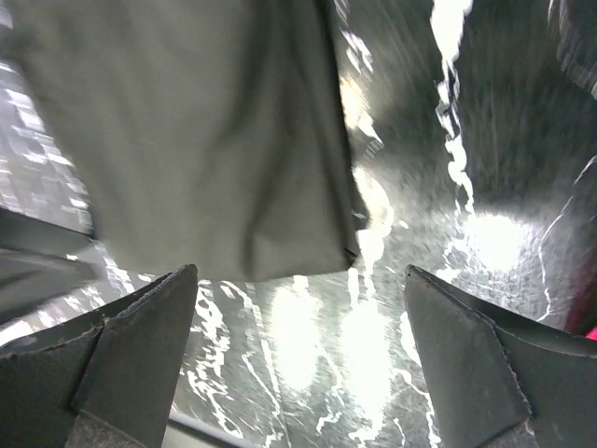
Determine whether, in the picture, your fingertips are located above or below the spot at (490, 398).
In the picture, the fingertips are above the spot at (490, 398).
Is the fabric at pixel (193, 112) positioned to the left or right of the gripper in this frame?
My answer: left.
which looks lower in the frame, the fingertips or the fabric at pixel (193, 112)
The fingertips are lower in the frame.
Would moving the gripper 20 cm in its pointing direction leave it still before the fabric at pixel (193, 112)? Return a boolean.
false
